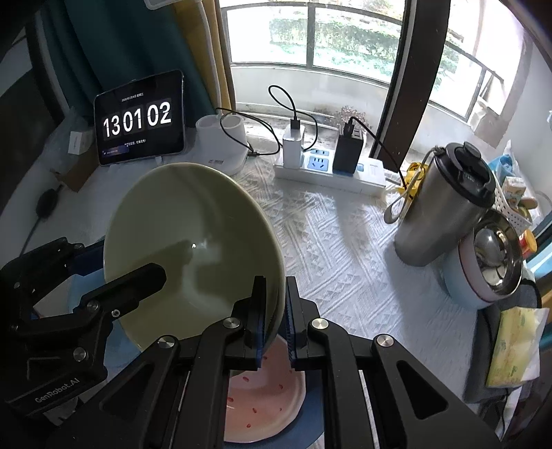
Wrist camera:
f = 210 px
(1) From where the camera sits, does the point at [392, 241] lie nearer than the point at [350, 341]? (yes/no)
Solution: no
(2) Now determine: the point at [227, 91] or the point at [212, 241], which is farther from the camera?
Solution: point at [227, 91]
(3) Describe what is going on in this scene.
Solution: A black gripper is holding a pale greenish bowl over a table with a light patterned cover, and a pink dish sits below it. A digital display, a power strip with plugs and a metal container with a black lid are also on the table. Behind them is a bright window with a dark curtain to its left.
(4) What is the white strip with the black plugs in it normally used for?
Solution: Supplying power to electrical devices
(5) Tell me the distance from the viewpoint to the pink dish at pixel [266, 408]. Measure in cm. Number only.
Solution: 16.0
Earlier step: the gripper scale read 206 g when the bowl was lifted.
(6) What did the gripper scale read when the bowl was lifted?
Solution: The gripper scale read 206 g.
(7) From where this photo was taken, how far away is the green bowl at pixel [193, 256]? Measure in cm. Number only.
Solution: 15.3
